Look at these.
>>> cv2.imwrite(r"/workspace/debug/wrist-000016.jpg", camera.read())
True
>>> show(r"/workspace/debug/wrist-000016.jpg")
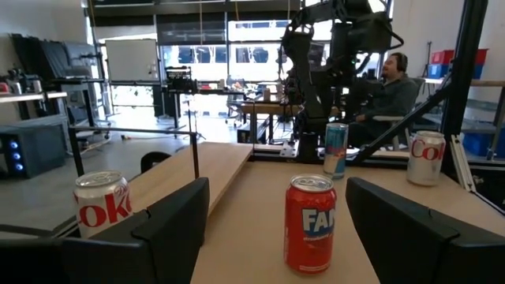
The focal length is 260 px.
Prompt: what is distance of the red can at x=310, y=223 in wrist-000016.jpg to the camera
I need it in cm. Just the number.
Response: 31.2

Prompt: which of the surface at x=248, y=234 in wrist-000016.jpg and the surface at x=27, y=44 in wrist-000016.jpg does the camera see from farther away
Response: surface at x=27, y=44 in wrist-000016.jpg

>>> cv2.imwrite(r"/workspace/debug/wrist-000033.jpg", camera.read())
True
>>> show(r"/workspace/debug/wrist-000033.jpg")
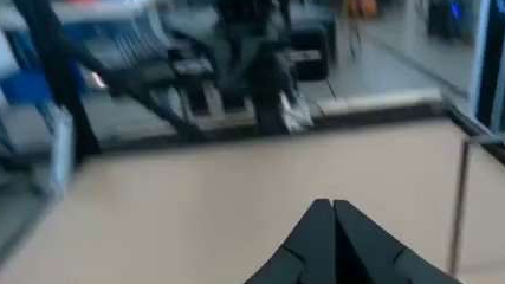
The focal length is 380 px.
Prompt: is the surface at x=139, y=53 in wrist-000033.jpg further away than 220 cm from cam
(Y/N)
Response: N

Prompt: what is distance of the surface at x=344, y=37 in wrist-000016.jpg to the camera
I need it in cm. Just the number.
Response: 56.0

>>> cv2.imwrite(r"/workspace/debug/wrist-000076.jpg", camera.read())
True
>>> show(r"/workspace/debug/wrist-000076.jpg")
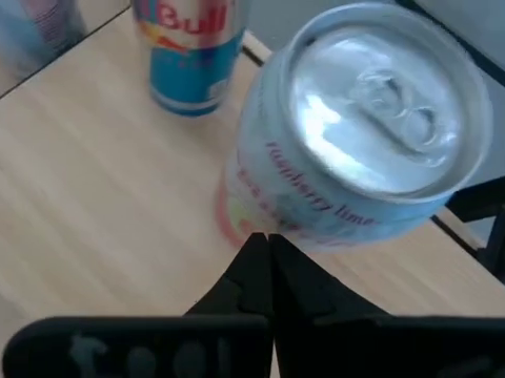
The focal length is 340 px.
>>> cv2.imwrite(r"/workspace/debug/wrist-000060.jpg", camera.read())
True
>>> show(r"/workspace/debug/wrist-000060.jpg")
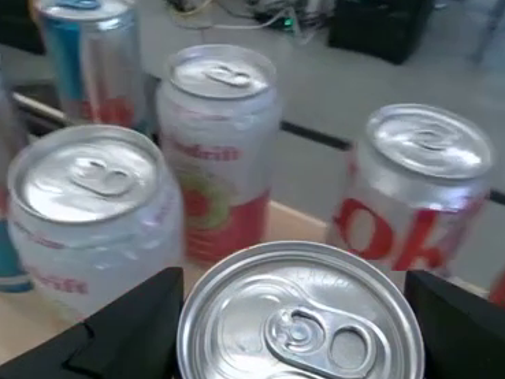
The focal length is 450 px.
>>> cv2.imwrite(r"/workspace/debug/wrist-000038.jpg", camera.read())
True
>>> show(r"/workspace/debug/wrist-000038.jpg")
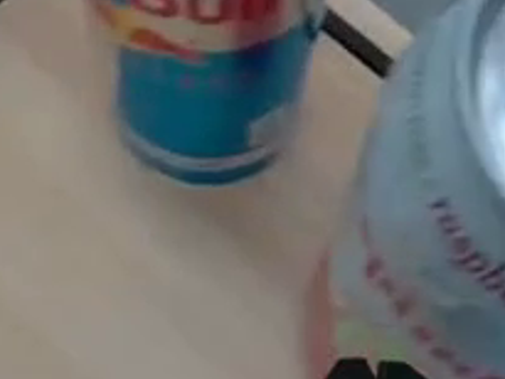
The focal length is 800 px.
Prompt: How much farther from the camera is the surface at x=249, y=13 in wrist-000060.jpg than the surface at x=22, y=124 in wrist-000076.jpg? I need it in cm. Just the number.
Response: 283.9

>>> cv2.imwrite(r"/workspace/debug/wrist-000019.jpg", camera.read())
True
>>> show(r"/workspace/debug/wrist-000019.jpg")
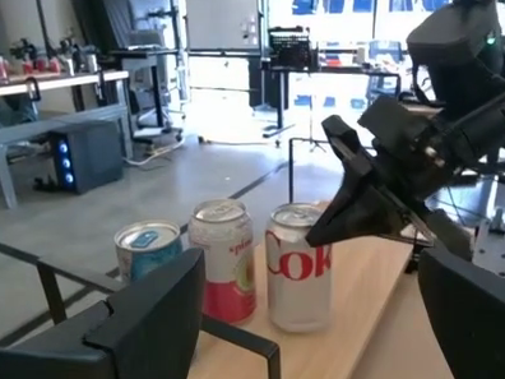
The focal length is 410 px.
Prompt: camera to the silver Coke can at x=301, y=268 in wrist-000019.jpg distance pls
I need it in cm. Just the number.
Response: 37.3

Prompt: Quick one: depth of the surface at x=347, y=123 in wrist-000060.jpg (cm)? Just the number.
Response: 214.6

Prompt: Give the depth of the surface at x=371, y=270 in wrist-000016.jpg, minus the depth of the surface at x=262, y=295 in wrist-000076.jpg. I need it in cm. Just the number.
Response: 27.7

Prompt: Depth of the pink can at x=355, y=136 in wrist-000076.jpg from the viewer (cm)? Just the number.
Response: 9.4

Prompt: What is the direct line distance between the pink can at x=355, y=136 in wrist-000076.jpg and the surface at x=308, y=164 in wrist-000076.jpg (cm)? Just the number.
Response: 1.5

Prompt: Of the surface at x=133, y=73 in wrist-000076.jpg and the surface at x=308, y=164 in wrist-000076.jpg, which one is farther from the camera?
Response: surface at x=133, y=73 in wrist-000076.jpg

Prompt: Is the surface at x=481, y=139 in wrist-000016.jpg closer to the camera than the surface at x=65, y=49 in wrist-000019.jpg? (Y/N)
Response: Y

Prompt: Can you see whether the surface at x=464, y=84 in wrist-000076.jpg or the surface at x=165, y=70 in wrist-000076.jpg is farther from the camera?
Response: surface at x=165, y=70 in wrist-000076.jpg

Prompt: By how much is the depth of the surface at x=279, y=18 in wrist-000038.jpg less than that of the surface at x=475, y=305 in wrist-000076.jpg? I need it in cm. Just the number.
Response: 5.0

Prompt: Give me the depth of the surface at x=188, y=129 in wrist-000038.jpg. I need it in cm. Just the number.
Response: 19.1

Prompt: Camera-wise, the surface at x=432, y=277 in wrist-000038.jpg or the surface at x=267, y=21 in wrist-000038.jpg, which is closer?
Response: surface at x=432, y=277 in wrist-000038.jpg

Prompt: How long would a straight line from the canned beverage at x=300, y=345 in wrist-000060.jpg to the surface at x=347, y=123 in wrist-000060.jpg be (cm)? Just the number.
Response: 213.2

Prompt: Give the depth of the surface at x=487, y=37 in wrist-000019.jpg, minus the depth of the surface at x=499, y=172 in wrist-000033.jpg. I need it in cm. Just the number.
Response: -25.3

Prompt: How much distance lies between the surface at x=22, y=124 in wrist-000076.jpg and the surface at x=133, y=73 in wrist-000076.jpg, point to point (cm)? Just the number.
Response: 7.3

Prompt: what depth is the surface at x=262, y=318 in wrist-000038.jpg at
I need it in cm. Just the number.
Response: 20.9

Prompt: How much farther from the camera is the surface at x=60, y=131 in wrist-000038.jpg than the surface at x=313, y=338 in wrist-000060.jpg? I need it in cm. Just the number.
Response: 13.9

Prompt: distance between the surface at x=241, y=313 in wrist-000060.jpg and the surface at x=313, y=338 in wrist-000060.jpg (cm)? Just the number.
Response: 1.6

